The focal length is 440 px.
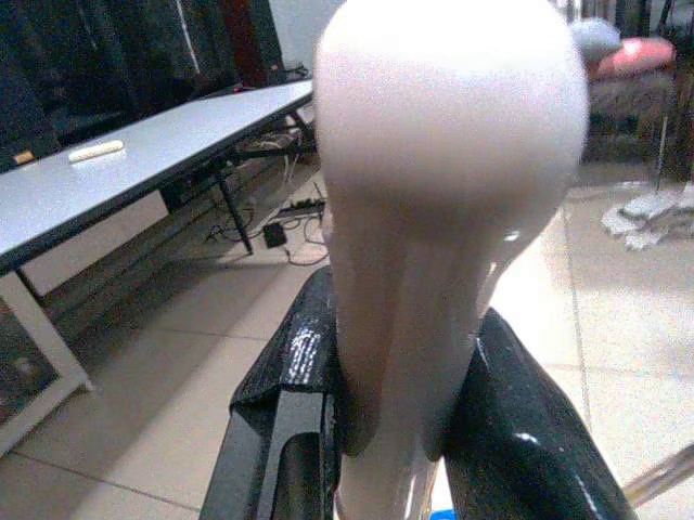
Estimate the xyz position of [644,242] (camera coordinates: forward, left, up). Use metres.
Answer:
(1.225, -0.822, 0.047)

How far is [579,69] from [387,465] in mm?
67

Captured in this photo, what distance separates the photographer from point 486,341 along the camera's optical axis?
0.062m

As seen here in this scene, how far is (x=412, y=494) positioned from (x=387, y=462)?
0.042 ft

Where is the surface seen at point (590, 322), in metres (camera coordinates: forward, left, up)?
(1.032, -0.564, -0.149)

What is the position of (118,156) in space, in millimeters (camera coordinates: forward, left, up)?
(922, 484, 215)

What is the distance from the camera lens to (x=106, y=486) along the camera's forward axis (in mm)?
946

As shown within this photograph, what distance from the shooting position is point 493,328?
65 millimetres

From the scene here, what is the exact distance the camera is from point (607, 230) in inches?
51.75

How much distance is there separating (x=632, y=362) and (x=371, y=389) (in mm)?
1064

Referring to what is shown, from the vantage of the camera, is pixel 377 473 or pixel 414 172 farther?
pixel 377 473

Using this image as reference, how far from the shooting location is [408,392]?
6.2 cm

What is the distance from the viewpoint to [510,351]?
61 millimetres

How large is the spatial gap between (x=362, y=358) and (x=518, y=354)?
0.85 inches

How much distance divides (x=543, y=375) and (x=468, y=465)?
0.057ft

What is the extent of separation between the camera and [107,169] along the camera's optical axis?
837 millimetres

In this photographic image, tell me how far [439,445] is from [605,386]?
0.993 metres

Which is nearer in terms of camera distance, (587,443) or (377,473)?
(587,443)

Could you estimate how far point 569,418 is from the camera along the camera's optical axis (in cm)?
5.6

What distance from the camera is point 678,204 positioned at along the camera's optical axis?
1.186m
